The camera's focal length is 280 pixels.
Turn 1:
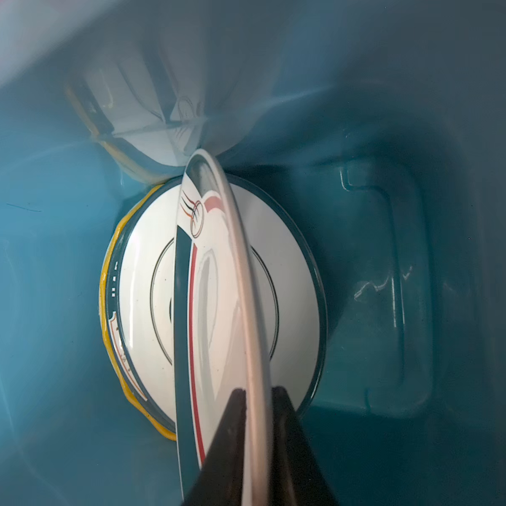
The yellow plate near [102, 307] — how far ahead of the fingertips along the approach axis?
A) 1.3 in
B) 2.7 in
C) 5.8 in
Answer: C
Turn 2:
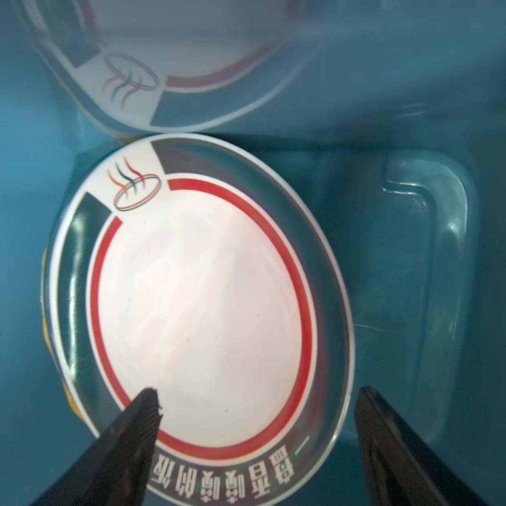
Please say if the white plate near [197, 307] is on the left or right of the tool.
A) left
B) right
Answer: A
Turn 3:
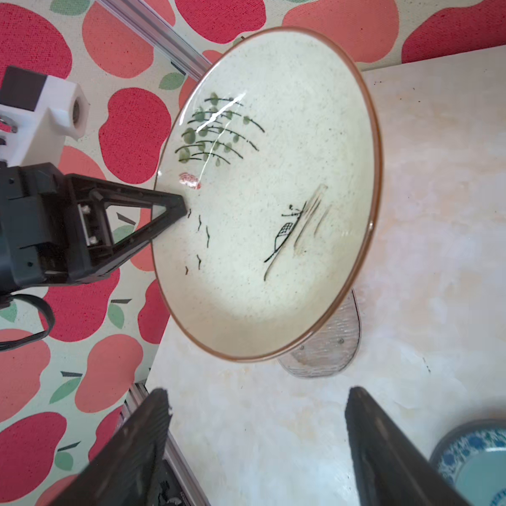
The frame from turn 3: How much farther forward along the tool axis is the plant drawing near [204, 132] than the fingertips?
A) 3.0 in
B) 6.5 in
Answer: B
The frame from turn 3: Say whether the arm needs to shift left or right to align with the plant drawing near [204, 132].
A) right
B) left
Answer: B
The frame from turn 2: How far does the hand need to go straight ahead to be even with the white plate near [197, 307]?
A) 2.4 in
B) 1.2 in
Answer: A
